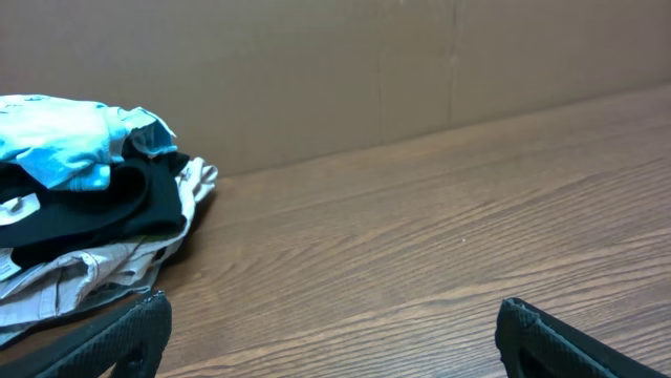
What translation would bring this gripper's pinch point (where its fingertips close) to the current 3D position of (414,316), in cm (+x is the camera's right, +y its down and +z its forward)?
(6.9, 7.7, 20.3)

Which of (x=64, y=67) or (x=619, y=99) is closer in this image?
(x=64, y=67)

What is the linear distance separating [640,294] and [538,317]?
11.94 inches

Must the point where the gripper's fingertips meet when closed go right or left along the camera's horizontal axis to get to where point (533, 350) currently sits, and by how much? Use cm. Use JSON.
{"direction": "right", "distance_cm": 4.7}

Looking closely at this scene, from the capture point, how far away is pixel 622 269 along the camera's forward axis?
1.029 ft

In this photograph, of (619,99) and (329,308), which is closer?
(329,308)

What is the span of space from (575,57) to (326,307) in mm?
708

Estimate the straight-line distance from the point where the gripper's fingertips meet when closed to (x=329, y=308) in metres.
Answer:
0.237

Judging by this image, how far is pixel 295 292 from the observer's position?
342mm

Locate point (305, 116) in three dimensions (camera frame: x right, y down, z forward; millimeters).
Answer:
(-54, -128, 592)

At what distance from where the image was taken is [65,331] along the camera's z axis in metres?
0.337

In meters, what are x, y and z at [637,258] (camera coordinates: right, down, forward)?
(0.287, 0.065, 0.321)

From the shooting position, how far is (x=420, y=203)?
1.496 feet

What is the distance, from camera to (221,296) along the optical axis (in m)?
0.352

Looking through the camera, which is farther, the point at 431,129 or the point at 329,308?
the point at 431,129

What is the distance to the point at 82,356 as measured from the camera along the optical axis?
2.51 inches

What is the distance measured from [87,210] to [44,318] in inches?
4.14

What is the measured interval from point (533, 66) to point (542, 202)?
0.372 metres

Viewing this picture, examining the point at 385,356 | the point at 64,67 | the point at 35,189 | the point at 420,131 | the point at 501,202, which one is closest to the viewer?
the point at 385,356

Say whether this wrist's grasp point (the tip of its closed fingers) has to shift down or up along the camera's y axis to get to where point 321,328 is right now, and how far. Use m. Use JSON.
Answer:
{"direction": "down", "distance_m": 0.088}

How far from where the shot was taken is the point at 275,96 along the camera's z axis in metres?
0.563

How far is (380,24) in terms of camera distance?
1.795 ft

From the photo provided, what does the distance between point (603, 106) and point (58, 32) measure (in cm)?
93.6

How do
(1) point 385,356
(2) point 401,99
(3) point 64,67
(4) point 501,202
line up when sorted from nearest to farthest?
(1) point 385,356
(4) point 501,202
(3) point 64,67
(2) point 401,99

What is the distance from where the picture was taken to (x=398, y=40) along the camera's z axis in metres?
0.568

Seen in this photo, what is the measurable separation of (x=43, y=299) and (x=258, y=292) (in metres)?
0.184

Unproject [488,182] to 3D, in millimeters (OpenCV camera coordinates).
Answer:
(213, -11, 479)
